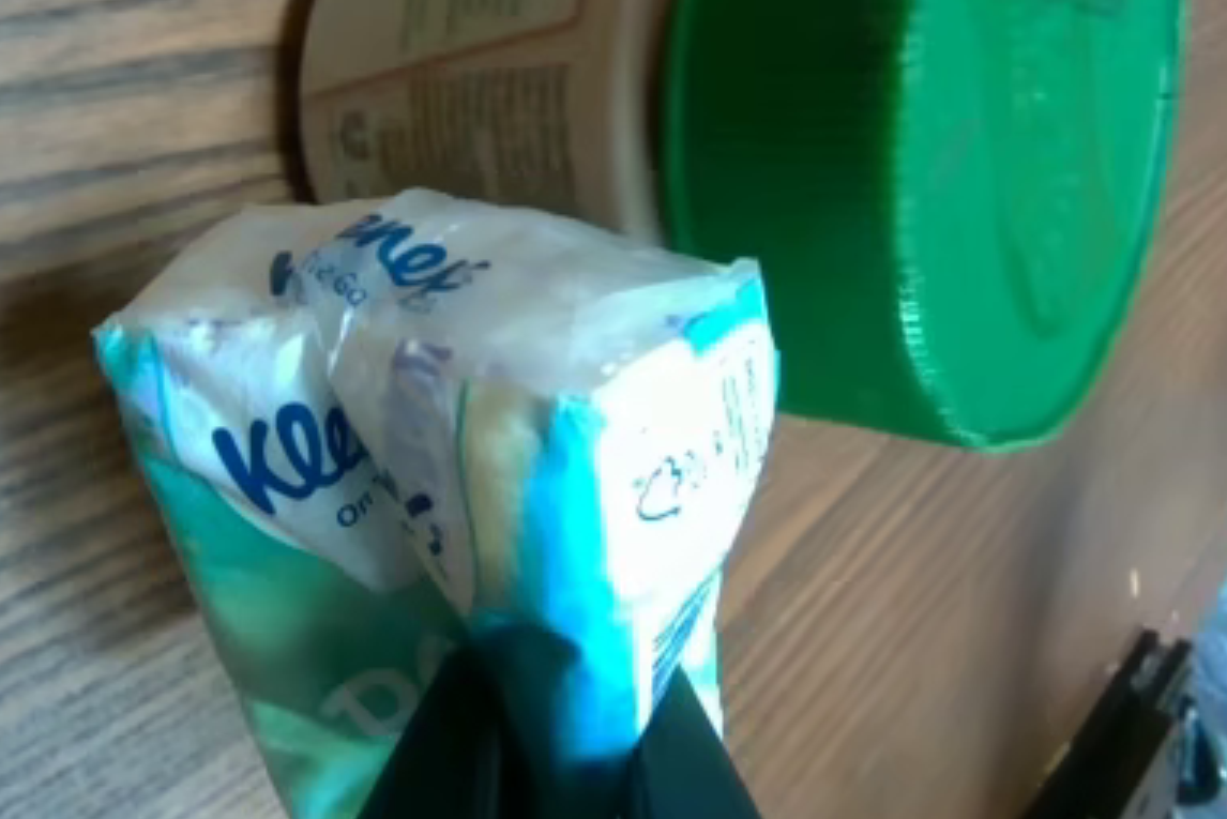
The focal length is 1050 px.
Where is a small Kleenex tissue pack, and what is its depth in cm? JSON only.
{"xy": [444, 387], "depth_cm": 6.8}
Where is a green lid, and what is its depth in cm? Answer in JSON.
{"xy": [923, 52], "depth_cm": 7.6}
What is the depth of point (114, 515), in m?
0.13
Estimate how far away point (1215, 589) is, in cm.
56.1
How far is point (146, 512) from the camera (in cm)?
12.9
